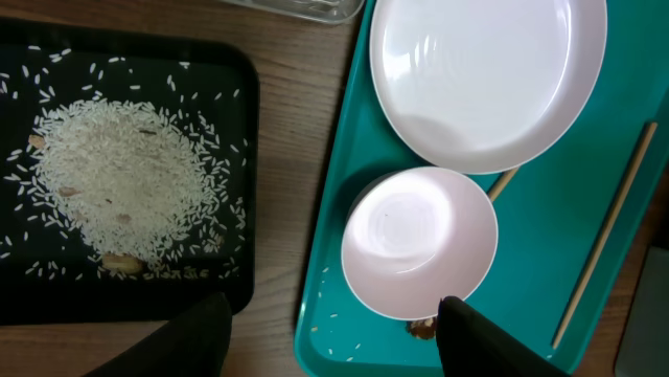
Query: How far are the gripper fingertips from the white bowl at pixel [419, 244]?
A: 0.21m
B: 0.44m
Result: A: 0.21m
Query: What planar nudge makes the fingers point straight at the white plate at pixel [486, 64]?
A: left by 0.12m, then down by 0.04m
B: right by 0.12m, then down by 0.04m
C: right by 0.12m, then up by 0.04m
D: left by 0.12m, then up by 0.04m
Result: C: right by 0.12m, then up by 0.04m
Query: Suppose you drive the end effector forward by 0.13m. Would you still come up short of the white plate at pixel [486, 64]?
A: Yes
B: No
Result: A: Yes
Query: Distance from the jaw tips to the thin wooden chopstick at pixel [651, 127] along the approach axis?
A: 0.23m
B: 0.13m
C: 0.08m
Result: A: 0.23m
Query: In gripper-forward terms, how far away is the shallow black rectangular plastic tray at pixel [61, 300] from the tips?
A: 0.44m
B: 0.87m
C: 0.12m
D: 0.23m
Result: C: 0.12m
Query: For the next grasp on the thin wooden chopstick at pixel [651, 127], shift left or shift right?
A: right
B: left
Result: A: right
Query: right of the claw: the shallow black rectangular plastic tray?
A: Yes
B: No
Result: B: No
